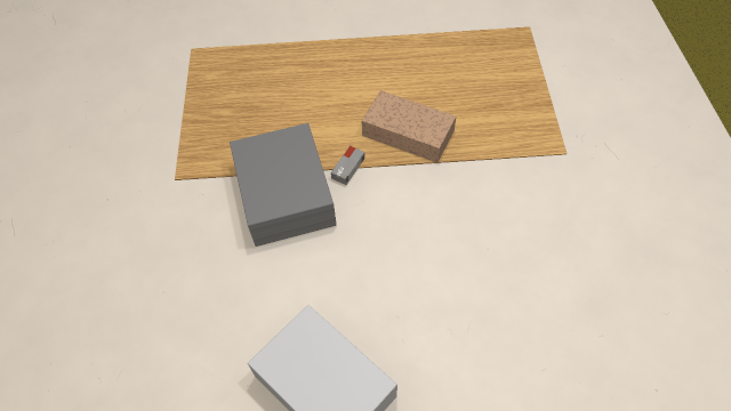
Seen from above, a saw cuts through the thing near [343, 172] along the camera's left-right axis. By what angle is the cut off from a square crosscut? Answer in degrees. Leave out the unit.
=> 32
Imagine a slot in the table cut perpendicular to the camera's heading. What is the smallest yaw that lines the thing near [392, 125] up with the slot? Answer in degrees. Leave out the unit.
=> 26
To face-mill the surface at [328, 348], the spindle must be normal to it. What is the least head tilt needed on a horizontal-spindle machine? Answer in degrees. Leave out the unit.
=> 90
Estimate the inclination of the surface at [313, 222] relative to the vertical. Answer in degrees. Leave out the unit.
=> 0
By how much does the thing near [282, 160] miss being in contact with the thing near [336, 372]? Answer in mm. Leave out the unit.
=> 114
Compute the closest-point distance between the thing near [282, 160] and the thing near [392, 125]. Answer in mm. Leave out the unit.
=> 71
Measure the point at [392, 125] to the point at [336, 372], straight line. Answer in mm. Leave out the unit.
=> 344
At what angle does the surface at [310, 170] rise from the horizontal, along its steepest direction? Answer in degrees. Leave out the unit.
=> 0
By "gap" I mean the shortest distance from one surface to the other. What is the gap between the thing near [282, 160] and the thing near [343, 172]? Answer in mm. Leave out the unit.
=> 12
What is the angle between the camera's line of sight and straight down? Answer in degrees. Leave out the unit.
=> 32
